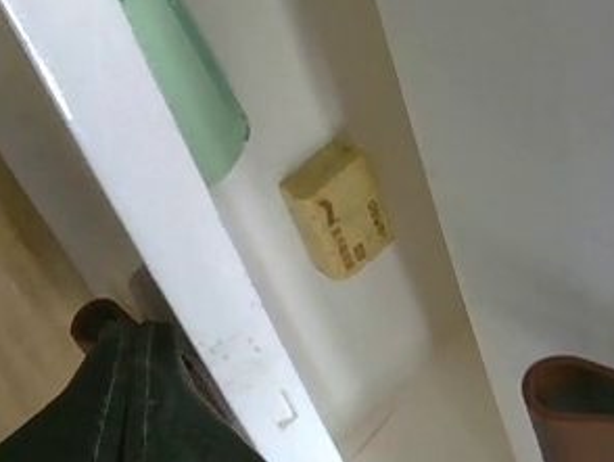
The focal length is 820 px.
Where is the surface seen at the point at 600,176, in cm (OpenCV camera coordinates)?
(3.8, -0.7, 11.5)

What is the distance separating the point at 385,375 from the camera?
0.939ft

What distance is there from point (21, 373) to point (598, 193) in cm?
14.5

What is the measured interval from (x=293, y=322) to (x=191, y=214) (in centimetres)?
13.6

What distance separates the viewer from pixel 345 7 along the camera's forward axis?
21.6 centimetres

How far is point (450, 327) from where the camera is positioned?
297 mm

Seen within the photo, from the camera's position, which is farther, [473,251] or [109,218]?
[473,251]

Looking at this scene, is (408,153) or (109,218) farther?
(408,153)

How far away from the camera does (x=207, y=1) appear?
0.625 ft

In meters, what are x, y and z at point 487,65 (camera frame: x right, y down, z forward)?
(0.024, -0.022, 0.117)

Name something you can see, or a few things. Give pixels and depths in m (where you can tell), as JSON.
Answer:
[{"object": "small yellow block", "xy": [339, 208], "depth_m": 0.232}, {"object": "green highlighter", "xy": [166, 61]}]

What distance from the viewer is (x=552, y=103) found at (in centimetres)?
11.2

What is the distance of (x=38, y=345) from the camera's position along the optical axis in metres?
0.201

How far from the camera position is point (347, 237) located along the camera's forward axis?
238 mm

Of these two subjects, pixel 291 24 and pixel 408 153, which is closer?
pixel 291 24

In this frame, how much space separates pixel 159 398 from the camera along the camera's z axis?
10.3cm

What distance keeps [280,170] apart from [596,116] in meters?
0.124
